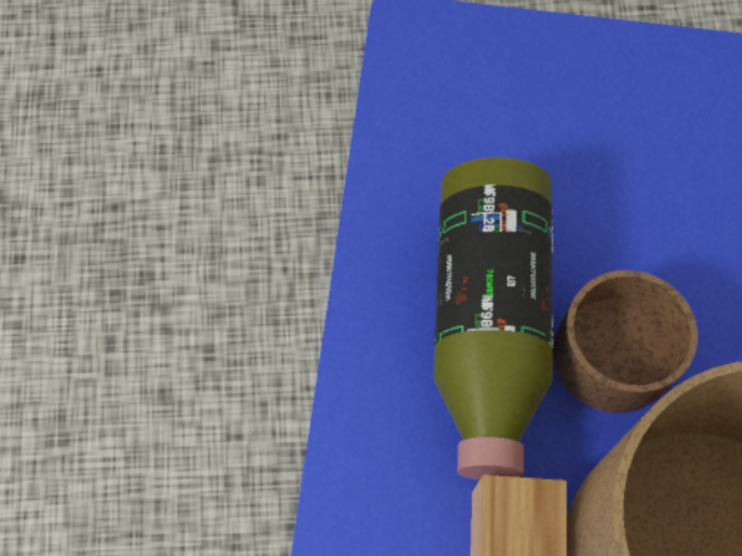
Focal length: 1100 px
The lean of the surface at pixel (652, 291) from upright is 1 deg.
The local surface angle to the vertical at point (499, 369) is 63 deg.
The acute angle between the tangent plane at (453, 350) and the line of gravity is 41 deg.
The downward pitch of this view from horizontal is 67 deg.
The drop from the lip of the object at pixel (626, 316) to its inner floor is 3 cm.
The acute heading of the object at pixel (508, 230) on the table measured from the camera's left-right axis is 87 deg.
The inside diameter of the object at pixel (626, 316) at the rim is 5 cm.
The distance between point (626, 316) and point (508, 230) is 8 cm.
